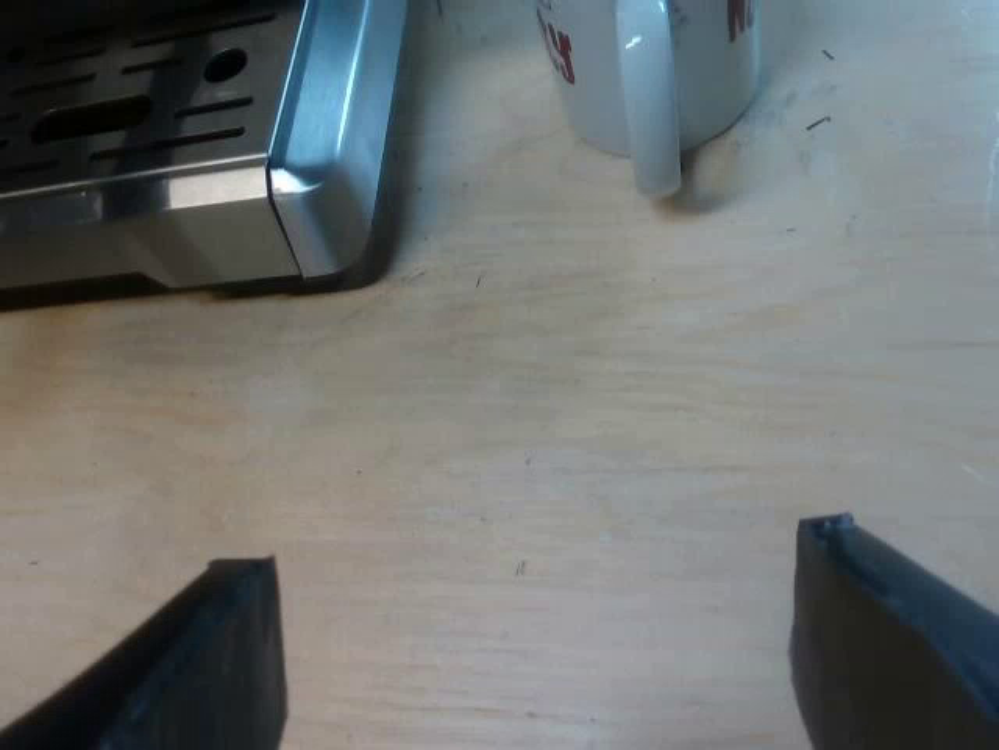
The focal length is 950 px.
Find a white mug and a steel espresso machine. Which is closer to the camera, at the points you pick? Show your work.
White mug: at (653, 77), depth ≈ 30.1 cm
Steel espresso machine: at (195, 141), depth ≈ 36.1 cm
Depths: 30.1 < 36.1
Closer: white mug
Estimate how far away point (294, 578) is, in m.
0.317
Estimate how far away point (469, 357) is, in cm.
34.6
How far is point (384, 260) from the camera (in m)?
0.380
